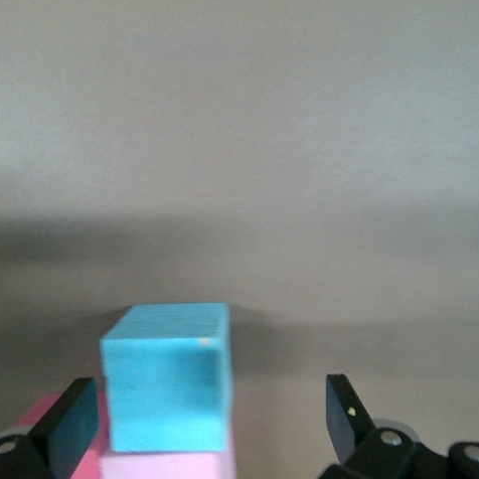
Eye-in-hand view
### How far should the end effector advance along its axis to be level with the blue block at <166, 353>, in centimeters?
The approach-axis offset between the TCP and the blue block at <166, 353> is 1.7 cm.

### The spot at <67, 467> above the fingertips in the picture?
Nope.

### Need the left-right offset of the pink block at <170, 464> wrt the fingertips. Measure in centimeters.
Centering the tool tip on the pink block at <170, 464> calls for a sideways translation of 2.3 cm to the left.

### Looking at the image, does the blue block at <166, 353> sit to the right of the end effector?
nope

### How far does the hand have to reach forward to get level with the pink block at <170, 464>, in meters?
Looking down the gripper's axis, the fingertips are behind the pink block at <170, 464> by 0.020 m.

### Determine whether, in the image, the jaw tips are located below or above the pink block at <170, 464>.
In the image, the jaw tips are above the pink block at <170, 464>.

